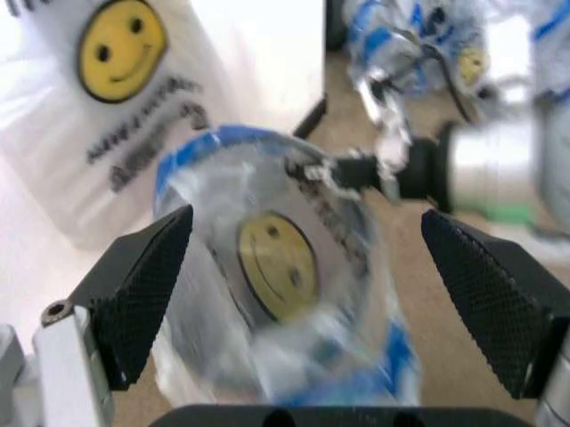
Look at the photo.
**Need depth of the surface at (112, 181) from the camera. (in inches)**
16.8

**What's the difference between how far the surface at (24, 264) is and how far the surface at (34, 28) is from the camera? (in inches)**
3.6

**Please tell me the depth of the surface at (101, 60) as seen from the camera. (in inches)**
14.1

